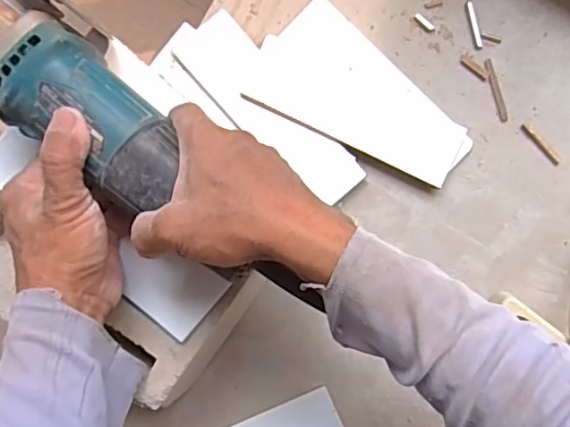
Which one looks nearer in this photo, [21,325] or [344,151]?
[21,325]

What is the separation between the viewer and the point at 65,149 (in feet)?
1.138

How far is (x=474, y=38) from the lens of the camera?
0.478m

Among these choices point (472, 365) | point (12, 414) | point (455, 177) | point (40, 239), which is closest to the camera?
point (472, 365)

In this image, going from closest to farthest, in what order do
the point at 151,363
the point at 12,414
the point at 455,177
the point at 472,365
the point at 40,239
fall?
1. the point at 472,365
2. the point at 12,414
3. the point at 40,239
4. the point at 151,363
5. the point at 455,177

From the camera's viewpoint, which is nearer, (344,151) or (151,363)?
(151,363)

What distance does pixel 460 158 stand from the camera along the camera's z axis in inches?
18.74

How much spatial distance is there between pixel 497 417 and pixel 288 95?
1.103 ft

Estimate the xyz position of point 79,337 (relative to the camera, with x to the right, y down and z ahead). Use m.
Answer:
(-0.119, 0.074, 0.355)

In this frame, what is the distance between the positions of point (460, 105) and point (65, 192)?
0.326 meters

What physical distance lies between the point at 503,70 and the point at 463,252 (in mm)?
172

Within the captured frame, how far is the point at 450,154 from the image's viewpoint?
1.555 ft

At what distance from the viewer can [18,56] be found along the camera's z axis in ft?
1.186

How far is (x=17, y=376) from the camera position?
33.1cm

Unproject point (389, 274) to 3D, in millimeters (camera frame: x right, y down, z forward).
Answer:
(56, 32, 284)

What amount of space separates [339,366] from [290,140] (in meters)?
0.213

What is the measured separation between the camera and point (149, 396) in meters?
0.433

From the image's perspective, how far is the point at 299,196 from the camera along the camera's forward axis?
1.019 ft

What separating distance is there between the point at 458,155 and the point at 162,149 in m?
0.260

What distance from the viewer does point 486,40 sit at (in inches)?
18.86

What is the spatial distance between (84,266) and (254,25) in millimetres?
279

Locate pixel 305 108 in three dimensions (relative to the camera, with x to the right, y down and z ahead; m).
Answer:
(0.021, -0.094, 0.501)

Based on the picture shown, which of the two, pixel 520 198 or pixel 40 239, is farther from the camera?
pixel 520 198
